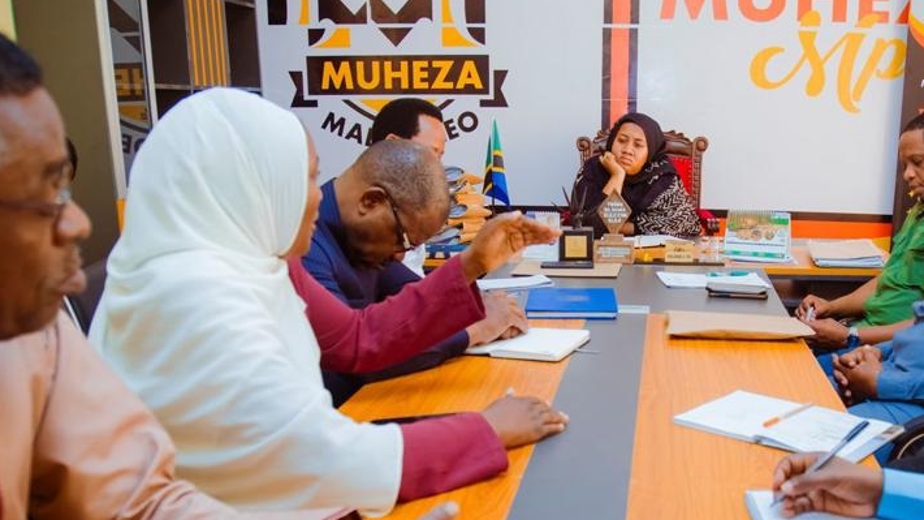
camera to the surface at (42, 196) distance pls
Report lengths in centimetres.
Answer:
Roughly 68.2 centimetres.
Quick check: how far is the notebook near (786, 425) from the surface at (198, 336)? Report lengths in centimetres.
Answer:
Roughly 59.9 centimetres.
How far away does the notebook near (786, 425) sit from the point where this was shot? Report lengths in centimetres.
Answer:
Roughly 114.0 centimetres.
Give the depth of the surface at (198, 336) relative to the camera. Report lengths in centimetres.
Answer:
Roughly 91.1 centimetres.
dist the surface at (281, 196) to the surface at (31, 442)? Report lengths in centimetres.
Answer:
Roughly 33.1 centimetres.
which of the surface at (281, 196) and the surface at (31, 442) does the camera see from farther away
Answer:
The surface at (281, 196).
